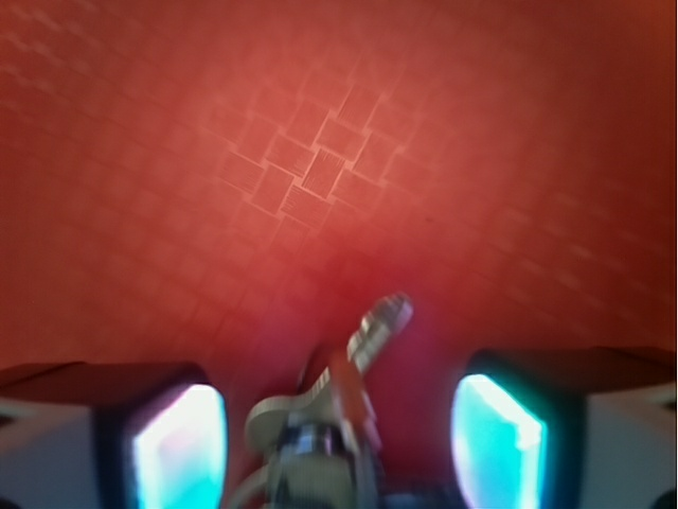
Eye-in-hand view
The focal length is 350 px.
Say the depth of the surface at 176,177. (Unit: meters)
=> The camera is 0.098 meters from the surface at 176,177.
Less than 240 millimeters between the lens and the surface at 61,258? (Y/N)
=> Y
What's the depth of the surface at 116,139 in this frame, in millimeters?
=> Estimated at 98 millimeters.
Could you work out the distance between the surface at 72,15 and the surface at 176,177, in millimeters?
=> Around 64 millimeters, point to point.
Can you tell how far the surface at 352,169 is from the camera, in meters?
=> About 0.095 meters.
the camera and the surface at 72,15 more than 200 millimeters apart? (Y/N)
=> N
